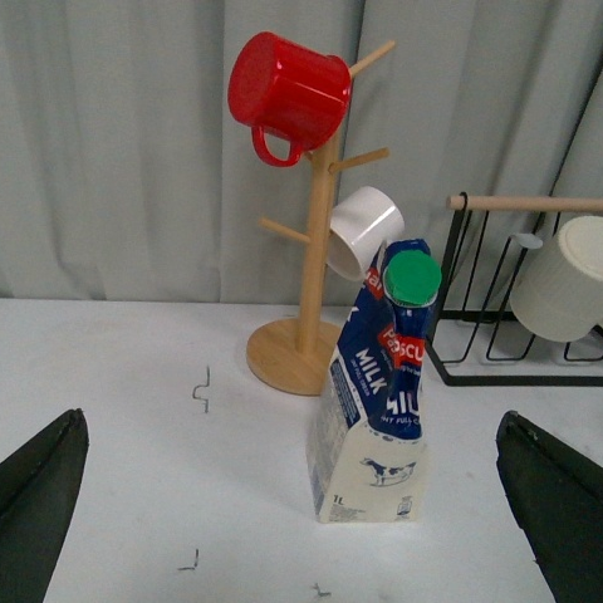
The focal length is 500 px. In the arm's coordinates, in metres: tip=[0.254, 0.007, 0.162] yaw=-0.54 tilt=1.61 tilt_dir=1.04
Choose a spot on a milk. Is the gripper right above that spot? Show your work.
Milk: pixel (373, 401)
Spot straight below the gripper: below the image
Offset right in the image ≈ 0.082 m
Offset up in the image ≈ 0.175 m
Image right, in the arm's axes = (cos(yaw), sin(yaw)) = (cos(-0.54), sin(-0.54)) = (0.858, -0.514)
Image up, in the arm's axes = (-sin(yaw), cos(yaw)) = (0.514, 0.858)
Move = offset right × image right + offset up × image up = 0.082 × (0.858, -0.514) + 0.175 × (0.514, 0.858) = (0.160, 0.108) m
Target = tip + move = (0.254, 0.007) + (0.160, 0.108) = (0.414, 0.115) m
Length of the move = √(0.160² + 0.108²) = 0.193 m
Lined up (within 0.02 m)? 0.193 ≥ 0.02, so no
